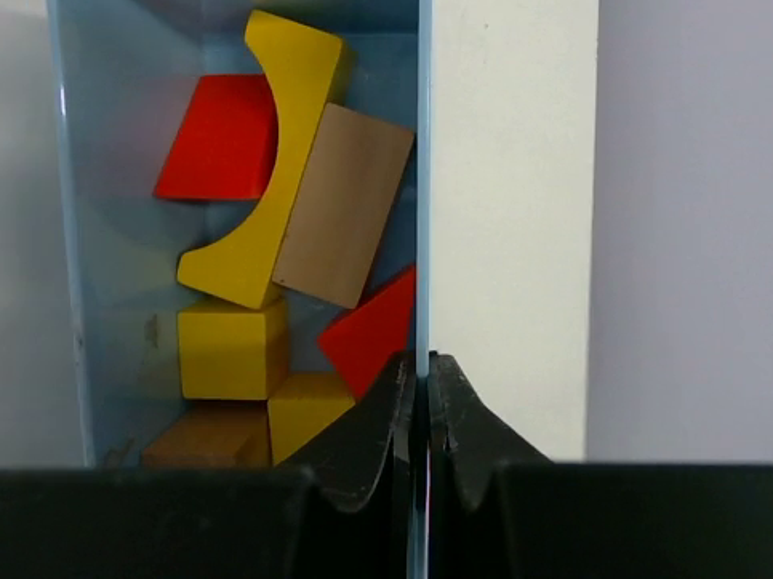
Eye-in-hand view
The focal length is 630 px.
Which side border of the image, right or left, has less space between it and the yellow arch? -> left
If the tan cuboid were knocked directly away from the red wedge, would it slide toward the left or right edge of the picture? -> right
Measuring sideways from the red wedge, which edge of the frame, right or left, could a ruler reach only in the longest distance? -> right
